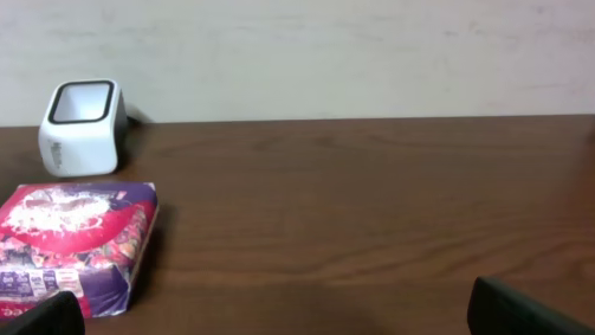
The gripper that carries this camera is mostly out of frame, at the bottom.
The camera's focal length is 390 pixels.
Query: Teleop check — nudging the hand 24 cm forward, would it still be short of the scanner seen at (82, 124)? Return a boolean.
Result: True
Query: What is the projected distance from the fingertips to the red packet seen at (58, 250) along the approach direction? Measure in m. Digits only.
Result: 0.158
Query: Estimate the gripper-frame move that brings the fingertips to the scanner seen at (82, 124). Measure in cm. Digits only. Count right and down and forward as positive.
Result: (-22.0, 5.8, 36.4)
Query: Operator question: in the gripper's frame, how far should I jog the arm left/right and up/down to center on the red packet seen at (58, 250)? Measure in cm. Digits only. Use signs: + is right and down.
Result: (-15.1, 9.0)
